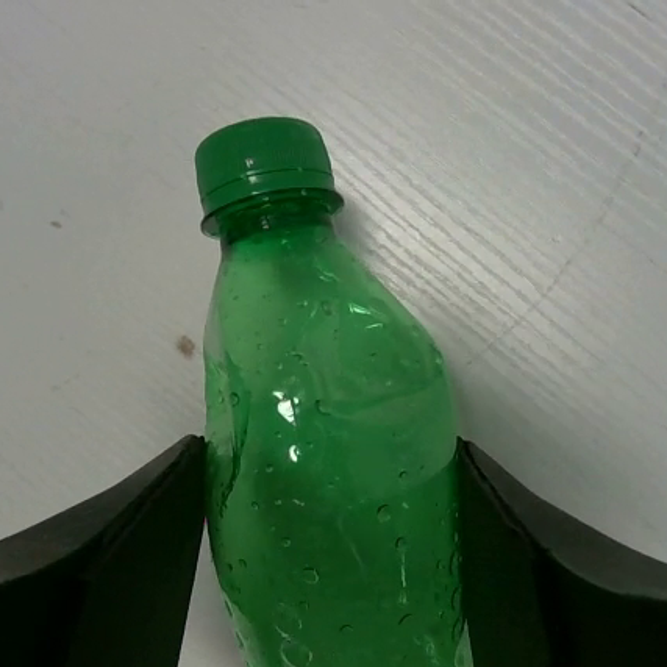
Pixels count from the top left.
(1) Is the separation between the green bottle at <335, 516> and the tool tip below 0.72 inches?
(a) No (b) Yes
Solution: a
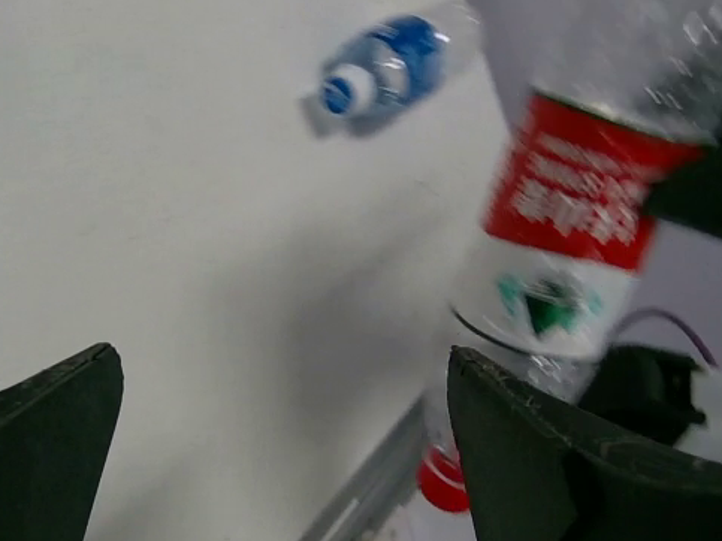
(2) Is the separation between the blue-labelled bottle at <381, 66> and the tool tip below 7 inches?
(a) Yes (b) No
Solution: b
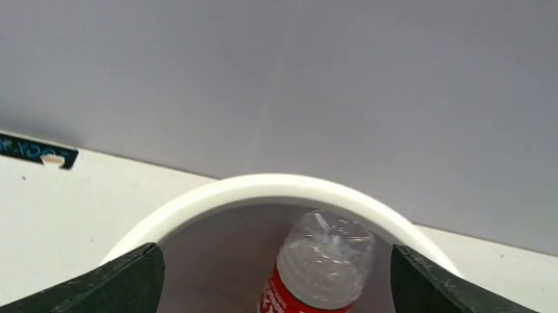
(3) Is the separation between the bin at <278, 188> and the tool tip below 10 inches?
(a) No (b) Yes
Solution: b
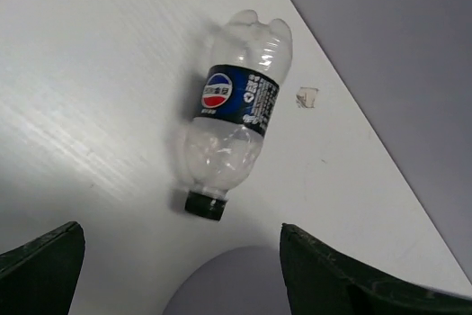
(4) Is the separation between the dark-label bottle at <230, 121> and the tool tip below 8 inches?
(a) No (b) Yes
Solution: b
